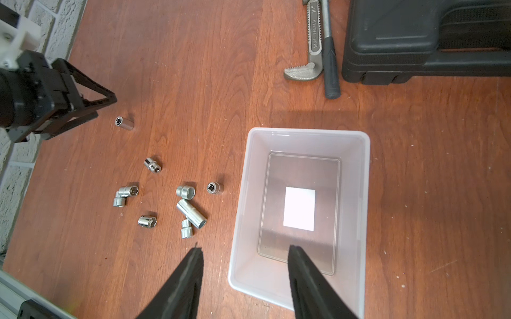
I'm aiming for the black grip: left or right from here? Answer: right
Distance from the end of the fingers to the longest socket, please. [inches] Round it. Answer: 7
Moving forward 2 inches along where it's aimed, does the hand stay short of the white square? Answer: Yes
Is the white square positioned to the left or right of the gripper in this frame? Answer: right
